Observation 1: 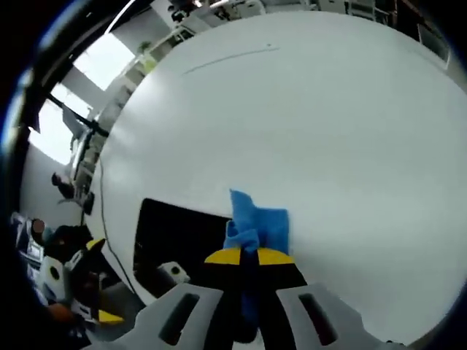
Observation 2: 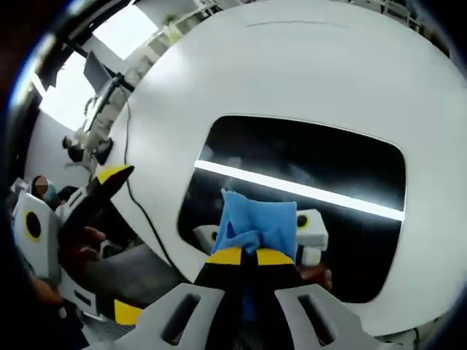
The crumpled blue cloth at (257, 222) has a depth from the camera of 11 centimeters.
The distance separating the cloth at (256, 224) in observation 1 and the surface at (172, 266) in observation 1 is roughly 15 centimeters.
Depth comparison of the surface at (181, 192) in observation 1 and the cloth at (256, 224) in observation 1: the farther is the surface at (181, 192) in observation 1.
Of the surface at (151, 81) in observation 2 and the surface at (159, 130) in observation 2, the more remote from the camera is the surface at (151, 81) in observation 2.
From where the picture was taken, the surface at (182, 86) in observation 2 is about 27 centimeters away.
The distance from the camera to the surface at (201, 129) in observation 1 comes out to 24 centimeters.
